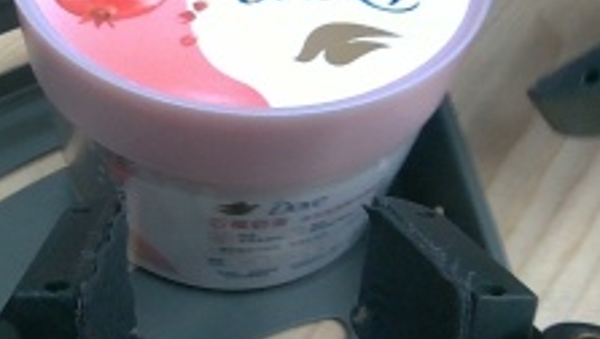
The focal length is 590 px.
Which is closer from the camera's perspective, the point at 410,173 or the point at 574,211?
the point at 410,173

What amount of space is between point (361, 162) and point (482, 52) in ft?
0.420

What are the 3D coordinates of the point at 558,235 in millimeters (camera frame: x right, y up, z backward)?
(73, -20, -182)

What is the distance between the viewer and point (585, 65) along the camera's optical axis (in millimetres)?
133

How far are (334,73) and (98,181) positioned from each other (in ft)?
0.165

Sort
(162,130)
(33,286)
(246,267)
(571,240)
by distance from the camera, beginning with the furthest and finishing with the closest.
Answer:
(571,240)
(246,267)
(162,130)
(33,286)

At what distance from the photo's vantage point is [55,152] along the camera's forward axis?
168 mm

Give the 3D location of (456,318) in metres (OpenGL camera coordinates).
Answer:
(0.019, -0.019, -0.077)

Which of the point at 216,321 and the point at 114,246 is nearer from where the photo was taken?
the point at 114,246

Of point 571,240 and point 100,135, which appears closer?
point 100,135

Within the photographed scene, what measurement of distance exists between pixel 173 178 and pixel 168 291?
4.9cm

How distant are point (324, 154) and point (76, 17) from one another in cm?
5.1

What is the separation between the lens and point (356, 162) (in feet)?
0.379

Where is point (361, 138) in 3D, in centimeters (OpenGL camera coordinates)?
(1.1, 0.5, -11.0)

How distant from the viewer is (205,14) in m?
0.107

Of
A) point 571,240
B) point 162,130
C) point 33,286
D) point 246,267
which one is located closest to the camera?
point 33,286

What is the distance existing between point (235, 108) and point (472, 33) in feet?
0.157

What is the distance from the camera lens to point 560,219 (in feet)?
0.610

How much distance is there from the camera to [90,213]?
9.3 centimetres

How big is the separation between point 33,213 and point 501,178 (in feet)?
0.459

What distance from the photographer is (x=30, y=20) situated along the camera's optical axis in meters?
0.101

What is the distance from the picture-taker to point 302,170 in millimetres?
110

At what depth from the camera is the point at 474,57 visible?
22.3 cm
